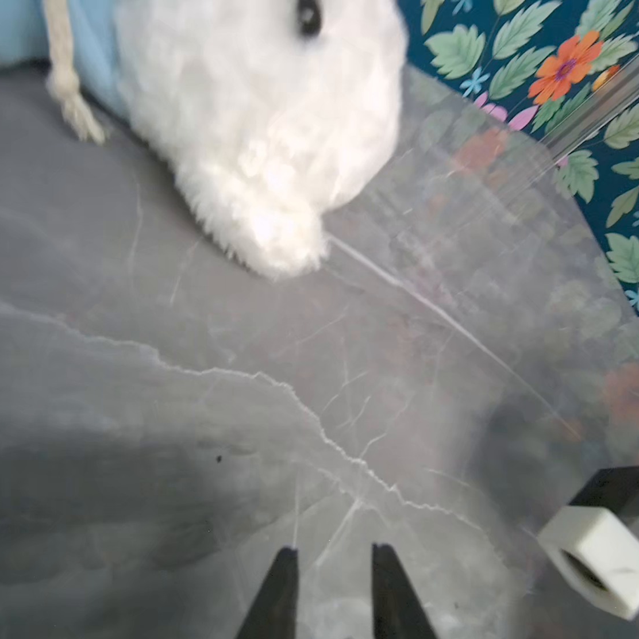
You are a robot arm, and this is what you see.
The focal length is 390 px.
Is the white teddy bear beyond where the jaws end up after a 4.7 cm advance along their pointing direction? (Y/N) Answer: Y.
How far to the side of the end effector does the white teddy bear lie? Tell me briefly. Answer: I'd say 2.9 cm to the left.
